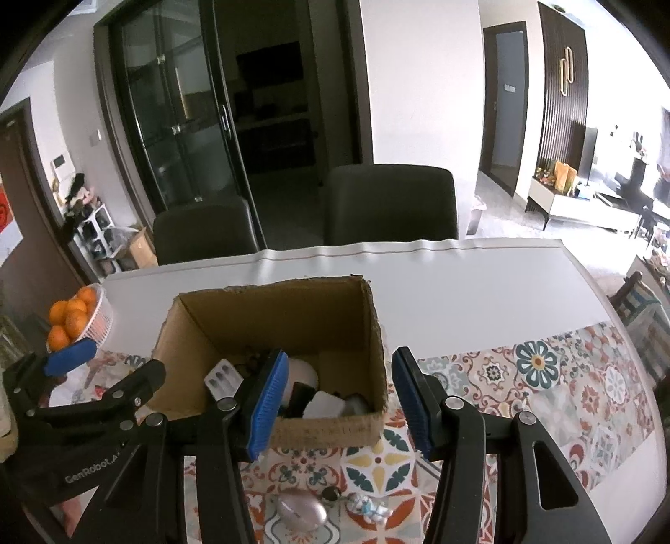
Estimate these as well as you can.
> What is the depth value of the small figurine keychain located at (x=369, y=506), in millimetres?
Roughly 201 millimetres.
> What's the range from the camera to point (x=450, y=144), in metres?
Roughly 1.110 metres.
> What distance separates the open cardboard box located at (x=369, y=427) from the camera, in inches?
Roughly 7.1 inches.
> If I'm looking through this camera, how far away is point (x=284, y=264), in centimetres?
Roughly 54.9 centimetres.
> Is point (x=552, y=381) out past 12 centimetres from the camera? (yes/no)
Yes.
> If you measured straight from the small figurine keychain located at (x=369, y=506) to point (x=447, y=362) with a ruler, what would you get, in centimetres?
Roughly 23.0 centimetres.
